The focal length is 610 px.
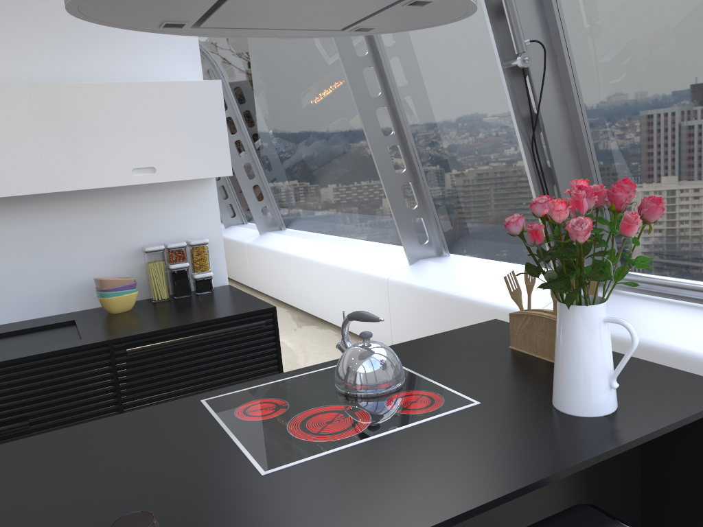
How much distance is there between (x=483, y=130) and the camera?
3813 millimetres

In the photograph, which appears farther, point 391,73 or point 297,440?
point 391,73

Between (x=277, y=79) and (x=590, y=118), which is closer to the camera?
(x=590, y=118)

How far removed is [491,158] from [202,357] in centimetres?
217

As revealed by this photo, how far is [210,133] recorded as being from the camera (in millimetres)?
3289

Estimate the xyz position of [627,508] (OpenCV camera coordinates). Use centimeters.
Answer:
(88, 78, 194)

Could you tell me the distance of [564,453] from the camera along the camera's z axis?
1374 millimetres

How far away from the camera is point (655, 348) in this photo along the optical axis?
267 cm

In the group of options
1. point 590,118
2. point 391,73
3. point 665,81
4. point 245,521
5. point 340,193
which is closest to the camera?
point 245,521

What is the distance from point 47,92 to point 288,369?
2.61 meters

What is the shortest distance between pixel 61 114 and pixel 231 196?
621 centimetres

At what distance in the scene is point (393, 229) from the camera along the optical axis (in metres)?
5.39

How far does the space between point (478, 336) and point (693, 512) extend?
86 cm

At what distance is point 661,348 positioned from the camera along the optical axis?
2.65m

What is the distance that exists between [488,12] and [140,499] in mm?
2623

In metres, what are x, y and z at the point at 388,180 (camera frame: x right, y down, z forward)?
(0.28, -0.63, 4.56)

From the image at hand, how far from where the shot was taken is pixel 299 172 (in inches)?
261

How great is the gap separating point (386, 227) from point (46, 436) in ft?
13.2

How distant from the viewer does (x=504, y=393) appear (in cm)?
174

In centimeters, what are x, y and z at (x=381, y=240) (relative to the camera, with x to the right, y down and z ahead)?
(28, -21, 568)

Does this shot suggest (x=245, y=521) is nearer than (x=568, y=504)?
Yes

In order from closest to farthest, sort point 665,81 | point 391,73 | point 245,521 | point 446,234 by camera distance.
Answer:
point 245,521 → point 665,81 → point 391,73 → point 446,234

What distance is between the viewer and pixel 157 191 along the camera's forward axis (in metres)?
3.52
